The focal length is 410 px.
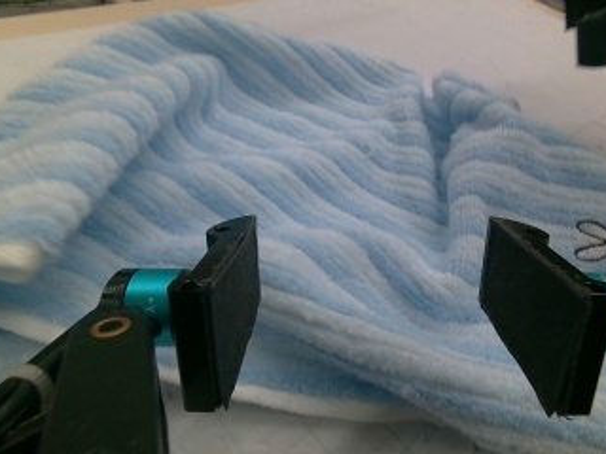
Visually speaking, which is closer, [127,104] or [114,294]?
[114,294]

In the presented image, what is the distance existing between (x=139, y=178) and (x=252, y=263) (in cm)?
9.8

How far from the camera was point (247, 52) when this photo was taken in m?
0.224

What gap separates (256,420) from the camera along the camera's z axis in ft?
0.421

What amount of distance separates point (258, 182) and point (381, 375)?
0.323 ft

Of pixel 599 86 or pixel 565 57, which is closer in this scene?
pixel 599 86

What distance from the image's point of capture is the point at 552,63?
0.346 metres

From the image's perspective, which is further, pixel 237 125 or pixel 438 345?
pixel 237 125

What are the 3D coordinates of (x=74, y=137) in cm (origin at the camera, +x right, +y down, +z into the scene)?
(-8.4, -3.3, 15.7)

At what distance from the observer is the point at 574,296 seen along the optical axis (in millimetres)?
69

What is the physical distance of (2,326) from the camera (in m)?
0.130

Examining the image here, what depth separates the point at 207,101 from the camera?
211 mm

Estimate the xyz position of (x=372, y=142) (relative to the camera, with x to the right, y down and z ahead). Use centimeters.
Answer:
(3.6, -4.4, 21.2)

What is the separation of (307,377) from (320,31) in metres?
0.284

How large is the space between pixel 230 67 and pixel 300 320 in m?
0.153

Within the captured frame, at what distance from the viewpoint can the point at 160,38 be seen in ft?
0.694

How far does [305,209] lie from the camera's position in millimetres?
182
